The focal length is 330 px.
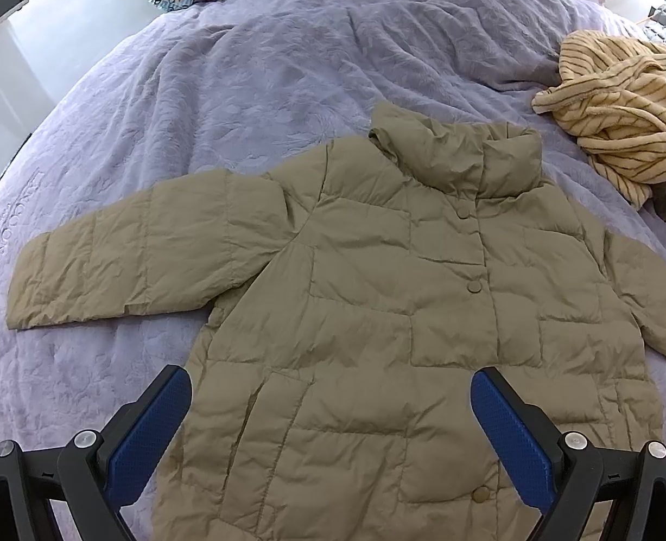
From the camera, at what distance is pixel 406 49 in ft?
1.807

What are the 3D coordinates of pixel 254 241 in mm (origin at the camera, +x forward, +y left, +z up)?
(335, 80, 30)

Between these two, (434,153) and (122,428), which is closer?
(122,428)

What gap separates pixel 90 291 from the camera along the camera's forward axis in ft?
1.035

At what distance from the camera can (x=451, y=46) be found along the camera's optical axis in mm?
558

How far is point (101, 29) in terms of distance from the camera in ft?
3.659

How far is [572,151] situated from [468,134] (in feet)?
0.888

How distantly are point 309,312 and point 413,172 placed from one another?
0.211 meters

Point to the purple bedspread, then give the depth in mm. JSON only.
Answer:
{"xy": [228, 81], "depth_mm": 514}

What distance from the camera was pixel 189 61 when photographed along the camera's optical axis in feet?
1.702

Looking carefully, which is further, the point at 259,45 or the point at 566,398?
the point at 259,45

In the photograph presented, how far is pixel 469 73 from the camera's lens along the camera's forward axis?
22.47 inches

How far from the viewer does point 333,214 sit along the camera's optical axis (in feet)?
1.185

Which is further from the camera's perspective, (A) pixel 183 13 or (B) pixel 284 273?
(A) pixel 183 13

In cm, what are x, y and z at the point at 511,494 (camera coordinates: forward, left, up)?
(20.7, -15.1, -18.9)

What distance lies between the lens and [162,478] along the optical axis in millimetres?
227

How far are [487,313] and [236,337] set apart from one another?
0.244 m

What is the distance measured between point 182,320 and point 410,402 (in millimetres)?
232

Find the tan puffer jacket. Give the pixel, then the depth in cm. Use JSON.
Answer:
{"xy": [380, 313], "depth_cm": 30.7}
